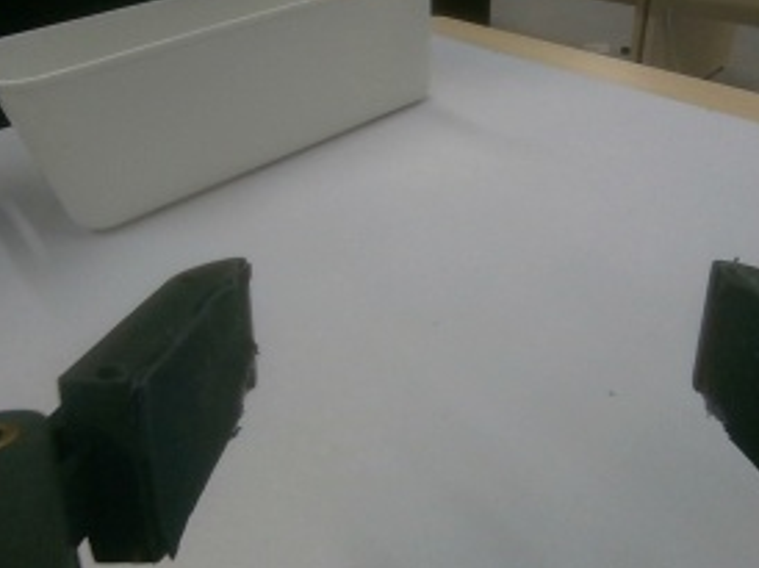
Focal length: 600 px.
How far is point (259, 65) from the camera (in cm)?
34.6
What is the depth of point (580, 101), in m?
0.428
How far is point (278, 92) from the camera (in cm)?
36.1
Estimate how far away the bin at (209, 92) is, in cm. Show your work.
Actual size ≈ 25.3 cm
Edge pixels: (27, 143), (429, 0)
Apparent size = √((429 − 27)² + (143 − 0)²) = 427 px
Distance from the camera = focal length × actual size ÷ apparent size = 600 × 25.3 ÷ 427 = 35.6 cm
